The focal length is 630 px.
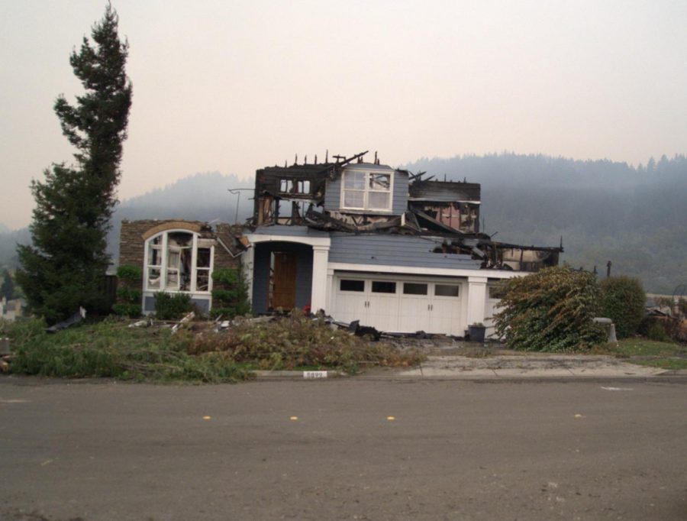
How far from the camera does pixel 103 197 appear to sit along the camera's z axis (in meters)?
18.5

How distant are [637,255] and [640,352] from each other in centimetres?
3800

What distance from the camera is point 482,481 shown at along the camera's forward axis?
5.85m

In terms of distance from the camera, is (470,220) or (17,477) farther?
(470,220)

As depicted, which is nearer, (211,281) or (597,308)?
(597,308)

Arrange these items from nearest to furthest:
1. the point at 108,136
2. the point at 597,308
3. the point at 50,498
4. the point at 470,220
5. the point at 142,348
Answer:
the point at 50,498 < the point at 142,348 < the point at 597,308 < the point at 108,136 < the point at 470,220

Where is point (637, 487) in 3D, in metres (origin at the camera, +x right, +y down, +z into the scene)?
(2.68, 2.06, 5.71)

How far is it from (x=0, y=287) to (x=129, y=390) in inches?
1639

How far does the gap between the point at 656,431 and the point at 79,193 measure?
15.7 metres

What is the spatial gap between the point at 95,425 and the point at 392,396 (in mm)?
4397

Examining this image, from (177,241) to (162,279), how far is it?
4.26ft

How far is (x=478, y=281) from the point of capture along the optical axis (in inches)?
808

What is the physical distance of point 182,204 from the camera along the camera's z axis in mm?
79250

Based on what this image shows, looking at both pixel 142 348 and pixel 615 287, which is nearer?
pixel 142 348

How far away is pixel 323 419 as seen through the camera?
27.0ft

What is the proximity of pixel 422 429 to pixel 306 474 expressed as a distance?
213 cm

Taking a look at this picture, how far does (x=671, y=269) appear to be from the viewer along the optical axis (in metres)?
47.4

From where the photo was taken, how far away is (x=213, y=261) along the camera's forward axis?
19.3 metres

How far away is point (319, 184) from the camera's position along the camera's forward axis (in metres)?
22.3

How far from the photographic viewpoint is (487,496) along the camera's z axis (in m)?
5.48

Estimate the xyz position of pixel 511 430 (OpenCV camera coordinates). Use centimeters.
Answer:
(205, 207, 764)

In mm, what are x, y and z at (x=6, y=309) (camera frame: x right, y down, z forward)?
(-16180, 2364, 30062)

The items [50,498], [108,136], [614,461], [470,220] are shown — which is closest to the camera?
[50,498]
